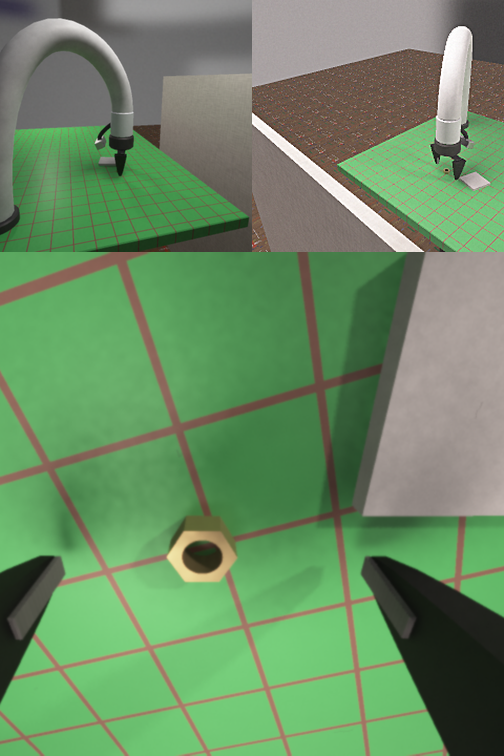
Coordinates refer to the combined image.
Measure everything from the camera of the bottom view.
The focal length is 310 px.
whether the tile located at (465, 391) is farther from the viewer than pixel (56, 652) No
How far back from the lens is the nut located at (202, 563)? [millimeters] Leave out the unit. 104
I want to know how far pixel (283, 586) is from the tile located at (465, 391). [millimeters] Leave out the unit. 81
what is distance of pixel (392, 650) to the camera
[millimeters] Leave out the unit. 140
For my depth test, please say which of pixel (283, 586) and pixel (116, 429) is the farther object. pixel (283, 586)
